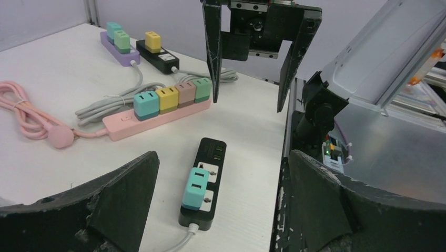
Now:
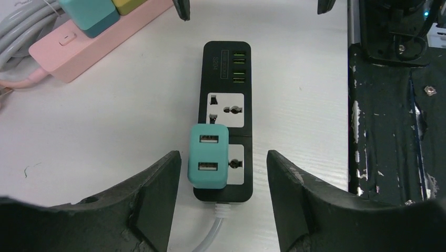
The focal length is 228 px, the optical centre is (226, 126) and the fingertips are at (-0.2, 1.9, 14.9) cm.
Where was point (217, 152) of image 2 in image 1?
[202, 181]
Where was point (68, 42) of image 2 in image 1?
[126, 120]
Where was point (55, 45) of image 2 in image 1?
[118, 120]
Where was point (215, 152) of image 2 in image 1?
[201, 180]
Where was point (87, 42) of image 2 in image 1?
[136, 122]
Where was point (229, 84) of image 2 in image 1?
[211, 160]
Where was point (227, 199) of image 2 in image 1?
[199, 217]
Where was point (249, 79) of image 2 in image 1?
[222, 160]
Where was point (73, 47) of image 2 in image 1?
[128, 123]
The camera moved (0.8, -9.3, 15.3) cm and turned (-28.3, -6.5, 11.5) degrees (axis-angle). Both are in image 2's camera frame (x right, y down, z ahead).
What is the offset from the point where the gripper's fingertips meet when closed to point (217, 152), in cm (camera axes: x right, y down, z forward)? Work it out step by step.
In image 1: (202, 181)
Lens distortion: small
With the camera's turn undone = (202, 181) rotated by (28.3, 6.5, -11.5) degrees = (228, 68)
Disparity in y = 68 - 152 = -84 px
Pixels from centre = 68 - 126 = -58 px
Depth = (focal length * move down - pixels from centre * move ahead) / disparity = (228 * (-9.3) - (-58) * 15.3) / (-84) = (-2120.4 - (-887.4)) / (-84) = -1233 / (-84) = 14.7 cm
Right of the camera = (x - centre x) * depth / focal length = (217 - 226) * 14.7 / 228 = -0.6 cm
Down from the camera = (y - centre y) * depth / focal length = (152 - 126) * 14.7 / 228 = 1.7 cm
Offset = (right, down, depth) - fingertips = (-0.6, 1.7, 14.7) - (-0.2, 1.9, 14.9) = (-0.4, -0.2, -0.2) cm
Is that point where the fingertips would close? yes
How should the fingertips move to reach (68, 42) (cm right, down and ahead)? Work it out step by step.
In image 1: (126, 120)
Lens distortion: small
With the camera's turn undone = (126, 120) rotated by (28.3, 6.5, -11.5) degrees = (135, 20)
Disparity in x = 135 - 68 = 67 px
Pixels from centre = 135 - 226 = -91 px
Depth = (focal length * move right - pixels from centre * move ahead) / disparity = (228 * 0.8 - (-91) * 15.3) / 67 = (182.4 - (-1392.3)) / 67 = 1574.7 / 67 = 23.5 cm
Right of the camera: about -16.6 cm
Down from the camera: about -8.8 cm
Offset = (right, down, depth) - fingertips = (-16.6, -8.8, 23.5) - (-0.2, 1.9, 14.9) = (-16.4, -10.7, 8.6) cm
Is that point where the fingertips would close? no
